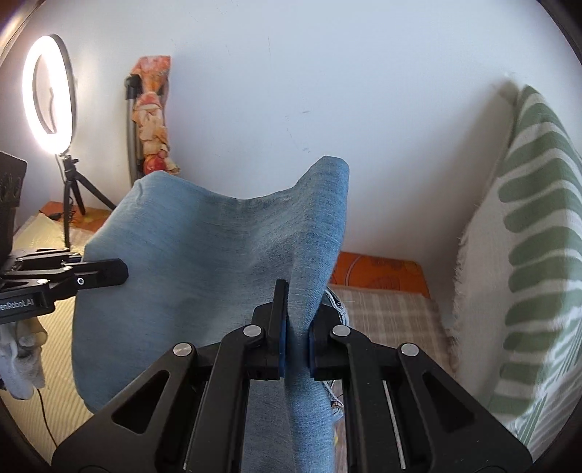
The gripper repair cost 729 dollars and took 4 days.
<question>Taking 500 millimeters as the threshold, is the surface at (375,298) beyond it from the camera? Format: JSON</question>
<answer>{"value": false}</answer>
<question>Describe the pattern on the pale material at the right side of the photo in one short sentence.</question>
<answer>It has rows of wavy green bands on a pale background.</answer>
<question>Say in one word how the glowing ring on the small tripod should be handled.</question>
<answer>Carefully</answer>
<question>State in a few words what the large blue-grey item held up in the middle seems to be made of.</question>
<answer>Soft fabric</answer>
<question>Judging by depth only, is the surface at (225,93) nearer to the viewer than the surface at (392,214)? Format: JSON</question>
<answer>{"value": true}</answer>
<question>Estimate how far the surface at (225,93) lies from the surface at (368,317) in the physical scene. Report lengths in mm. Format: JSON</question>
<answer>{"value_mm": 392}</answer>
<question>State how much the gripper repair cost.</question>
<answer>729 dollars</answer>
<question>depth of the spot at (393,313)
Report lengths in mm. Format: JSON</question>
<answer>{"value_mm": 323}</answer>
